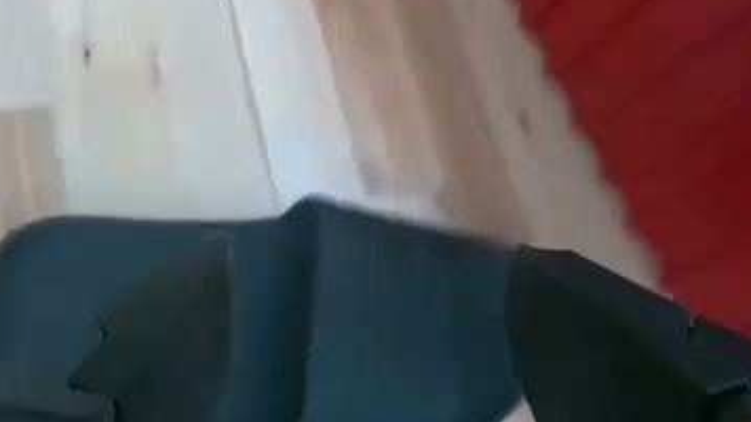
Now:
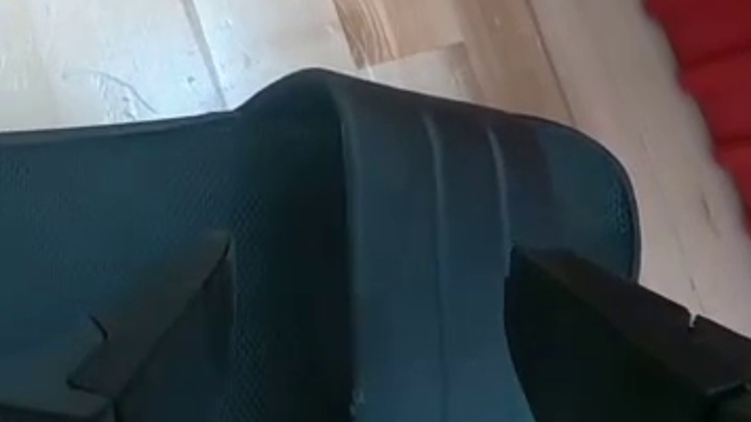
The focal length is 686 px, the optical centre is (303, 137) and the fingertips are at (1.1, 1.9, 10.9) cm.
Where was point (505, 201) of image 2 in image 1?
[419, 280]
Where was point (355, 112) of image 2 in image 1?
[327, 221]
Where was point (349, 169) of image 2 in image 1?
[319, 256]
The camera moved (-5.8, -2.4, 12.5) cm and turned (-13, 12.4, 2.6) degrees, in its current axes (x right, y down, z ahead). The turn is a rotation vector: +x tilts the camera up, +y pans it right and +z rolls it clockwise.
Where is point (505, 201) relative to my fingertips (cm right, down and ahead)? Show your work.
Same point in image 1: (419, 280)
Lens distortion: small
Without the rotation = (419, 280) rotated by (13, -12.4, -2.6) degrees = (271, 119)
Disparity in x = 271 - 505 = -234 px
Pixels from centre = 271 - 303 = -32 px
Depth = (focal length × move right - pixels from centre × move ahead) / disparity = (686 × (-5.8) - (-32) × 12.5) / (-234) = (-3978.8 - (-400)) / (-234) = -3578.8 / (-234) = 15.3 cm
Right of the camera = (x - centre x) × depth / focal length = (505 - 303) × 15.3 / 686 = 4.5 cm
Down from the camera = (y - centre y) × depth / focal length = (201 - 137) × 15.3 / 686 = 1.4 cm
Offset = (right, down, depth) - fingertips = (4.5, 1.4, 15.3) - (1.1, 1.9, 10.9) = (3.4, -0.5, 4.4) cm
Between the fingers? no
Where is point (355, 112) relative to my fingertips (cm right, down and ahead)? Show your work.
Same point in image 1: (327, 221)
Lens distortion: small
Without the rotation = (327, 221) rotated by (13, -12.4, -2.6) degrees = (177, 66)
Disparity in x = 177 - 355 = -178 px
Pixels from centre = 177 - 303 = -126 px
Depth = (focal length × move right - pixels from centre × move ahead) / disparity = (686 × (-5.8) - (-126) × 12.5) / (-178) = (-3978.8 - (-1575)) / (-178) = -2403.8 / (-178) = 13.5 cm
Right of the camera = (x - centre x) × depth / focal length = (355 - 303) × 13.5 / 686 = 1.0 cm
Down from the camera = (y - centre y) × depth / focal length = (112 - 137) × 13.5 / 686 = -0.5 cm
Offset = (right, down, depth) - fingertips = (1.0, -0.5, 13.5) - (1.1, 1.9, 10.9) = (-0.1, -2.4, 2.6) cm
Between the fingers? no
